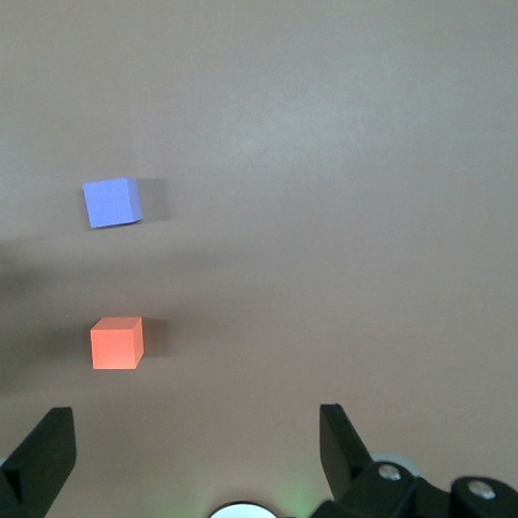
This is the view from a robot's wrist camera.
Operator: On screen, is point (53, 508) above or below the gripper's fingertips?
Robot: below
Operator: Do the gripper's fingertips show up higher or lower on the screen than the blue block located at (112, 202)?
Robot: lower
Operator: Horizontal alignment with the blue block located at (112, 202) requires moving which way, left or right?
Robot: left
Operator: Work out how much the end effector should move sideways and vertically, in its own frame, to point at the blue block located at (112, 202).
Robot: 0.137 metres left, 0.091 metres up
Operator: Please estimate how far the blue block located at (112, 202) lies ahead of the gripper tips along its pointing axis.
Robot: approximately 0.417 metres
